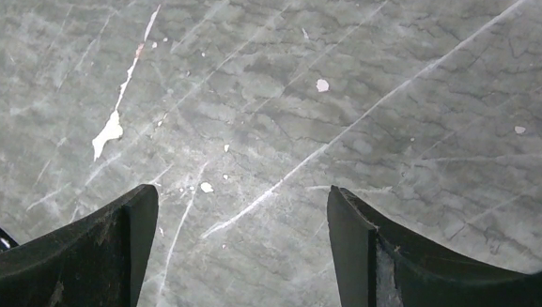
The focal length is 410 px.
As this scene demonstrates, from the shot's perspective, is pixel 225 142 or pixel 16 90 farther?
pixel 16 90

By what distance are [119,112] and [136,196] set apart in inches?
6.06

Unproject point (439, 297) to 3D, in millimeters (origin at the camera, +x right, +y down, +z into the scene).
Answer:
(25, 22, 63)

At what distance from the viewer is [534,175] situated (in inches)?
7.71

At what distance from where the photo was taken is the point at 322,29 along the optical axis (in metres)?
0.221

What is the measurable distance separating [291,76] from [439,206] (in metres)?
0.104

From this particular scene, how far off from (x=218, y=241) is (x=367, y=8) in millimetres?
162

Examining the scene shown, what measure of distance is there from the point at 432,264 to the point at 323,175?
15.3cm

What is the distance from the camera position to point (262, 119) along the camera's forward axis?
238 millimetres

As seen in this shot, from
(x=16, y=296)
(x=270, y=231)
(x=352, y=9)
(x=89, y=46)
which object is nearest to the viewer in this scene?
(x=16, y=296)

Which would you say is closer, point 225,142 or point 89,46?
point 225,142

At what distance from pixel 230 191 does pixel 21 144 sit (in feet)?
0.589

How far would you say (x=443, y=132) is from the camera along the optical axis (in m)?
0.207

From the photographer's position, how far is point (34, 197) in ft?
1.008

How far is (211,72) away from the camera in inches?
9.68

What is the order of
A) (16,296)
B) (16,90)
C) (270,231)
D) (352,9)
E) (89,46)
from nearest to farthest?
(16,296) → (352,9) → (270,231) → (89,46) → (16,90)

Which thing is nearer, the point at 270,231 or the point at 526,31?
the point at 526,31

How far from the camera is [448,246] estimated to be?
0.212 meters

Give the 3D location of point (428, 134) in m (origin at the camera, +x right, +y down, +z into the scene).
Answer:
(0.080, -0.010, 0.209)

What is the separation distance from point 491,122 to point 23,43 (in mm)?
314

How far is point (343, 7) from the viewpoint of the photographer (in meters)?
0.216

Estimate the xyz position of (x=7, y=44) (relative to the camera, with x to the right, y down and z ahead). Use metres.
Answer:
(-0.201, -0.083, 0.300)

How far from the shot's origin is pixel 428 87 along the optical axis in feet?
0.679
